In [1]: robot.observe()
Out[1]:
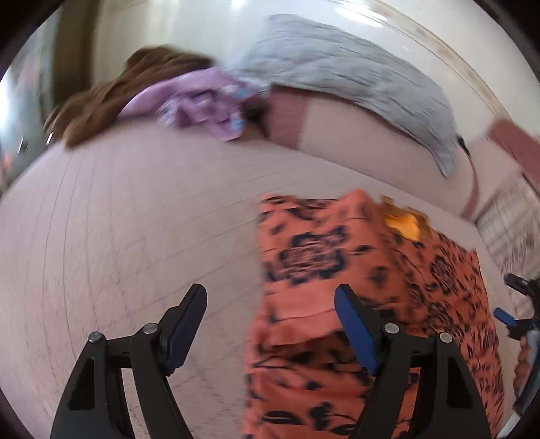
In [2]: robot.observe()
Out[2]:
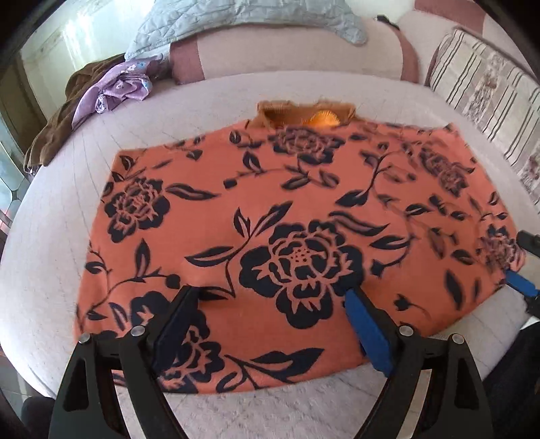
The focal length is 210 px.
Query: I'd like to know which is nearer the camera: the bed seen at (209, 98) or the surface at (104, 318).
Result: The surface at (104, 318)
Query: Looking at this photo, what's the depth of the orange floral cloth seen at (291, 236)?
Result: 5.6 in
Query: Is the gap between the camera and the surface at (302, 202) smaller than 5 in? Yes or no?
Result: No
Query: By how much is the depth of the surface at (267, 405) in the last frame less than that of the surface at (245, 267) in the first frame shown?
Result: 5.0 in
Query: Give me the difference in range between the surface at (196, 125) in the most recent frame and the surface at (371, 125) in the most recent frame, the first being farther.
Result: 2.3 in
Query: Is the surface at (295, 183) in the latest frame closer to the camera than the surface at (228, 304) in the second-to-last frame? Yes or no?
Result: Yes
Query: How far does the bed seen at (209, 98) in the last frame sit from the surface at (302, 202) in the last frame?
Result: 13.8 in
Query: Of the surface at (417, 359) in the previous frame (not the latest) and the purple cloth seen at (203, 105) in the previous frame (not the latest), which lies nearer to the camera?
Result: The surface at (417, 359) in the previous frame (not the latest)
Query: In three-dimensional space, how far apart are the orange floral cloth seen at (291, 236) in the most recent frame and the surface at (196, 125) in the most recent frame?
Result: 10.2 in
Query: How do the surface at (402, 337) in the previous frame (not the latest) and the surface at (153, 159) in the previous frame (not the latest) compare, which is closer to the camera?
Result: The surface at (402, 337) in the previous frame (not the latest)
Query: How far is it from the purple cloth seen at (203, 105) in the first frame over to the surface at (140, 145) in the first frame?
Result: 6.7 in
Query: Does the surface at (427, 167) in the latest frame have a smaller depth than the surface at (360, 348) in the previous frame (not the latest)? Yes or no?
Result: No
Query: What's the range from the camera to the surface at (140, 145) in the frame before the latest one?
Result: 14.8 in
